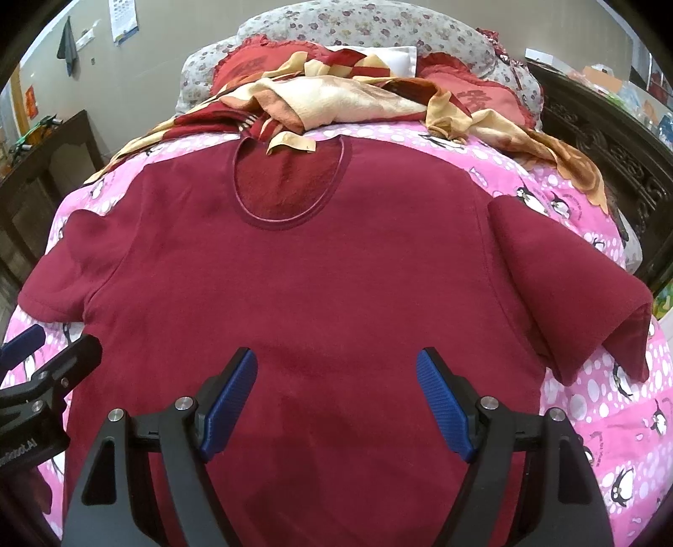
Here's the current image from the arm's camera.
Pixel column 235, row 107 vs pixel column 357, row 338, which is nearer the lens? From the camera's viewpoint, the closer of pixel column 235, row 107 and pixel column 357, row 338 is pixel column 357, row 338.
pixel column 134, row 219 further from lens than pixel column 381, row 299 Yes
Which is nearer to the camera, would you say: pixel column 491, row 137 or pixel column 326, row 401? Of pixel column 491, row 137 and pixel column 326, row 401, nearest the camera position is pixel column 326, row 401.
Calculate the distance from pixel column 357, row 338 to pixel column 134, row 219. The vector from pixel column 357, row 338 to pixel column 134, row 219 has a length of 9.5 in.
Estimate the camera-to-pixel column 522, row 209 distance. The estimated depth of pixel column 522, row 209 from the camera is 5.9 in.
